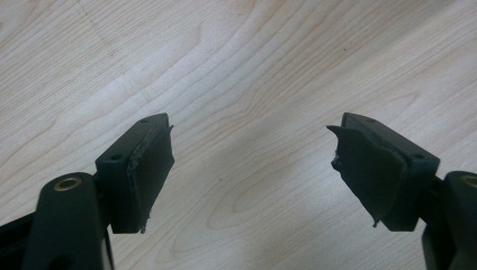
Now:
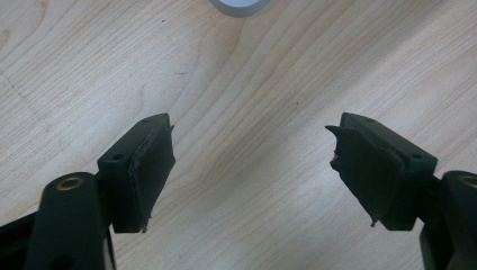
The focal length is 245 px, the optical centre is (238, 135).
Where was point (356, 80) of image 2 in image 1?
[404, 33]
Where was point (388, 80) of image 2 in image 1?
[438, 35]
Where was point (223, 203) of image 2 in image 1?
[266, 134]
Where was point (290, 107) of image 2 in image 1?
[338, 53]
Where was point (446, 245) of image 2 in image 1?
on the gripper
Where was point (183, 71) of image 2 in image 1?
[240, 12]
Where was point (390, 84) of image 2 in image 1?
[439, 40]
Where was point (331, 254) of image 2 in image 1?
hidden
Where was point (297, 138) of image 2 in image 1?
[342, 82]
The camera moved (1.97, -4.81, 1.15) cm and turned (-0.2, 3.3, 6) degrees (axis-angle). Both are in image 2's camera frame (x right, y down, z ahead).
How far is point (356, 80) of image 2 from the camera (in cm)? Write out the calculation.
Same point in image 1: (404, 33)
Lens distortion: small
Corrected for the turn = (404, 33) rotated by (0.2, -3.3, -6) degrees = (373, 20)
Shift in y = 20 - 80 = -60 px
Pixels from centre = 20 - 135 = -115 px
Depth = (focal length · move down - pixels from centre · move ahead) / shift = (245 · (-4.81) - (-115) · 1.15) / (-60) = (-1178.45 - (-132.25)) / (-60) = -1046.2 / (-60) = 17.4 cm
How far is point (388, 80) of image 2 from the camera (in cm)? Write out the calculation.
Same point in image 1: (438, 35)
Lens distortion: small
Corrected for the turn = (438, 35) rotated by (0.2, -3.3, -6) degrees = (405, 19)
Shift in y = 19 - 80 = -61 px
Pixels from centre = 19 - 135 = -116 px
Depth = (focal length · move down - pixels from centre · move ahead) / shift = (245 · (-4.81) - (-116) · 1.15) / (-61) = (-1178.45 - (-133.4)) / (-61) = -1045.05 / (-61) = 17.1 cm
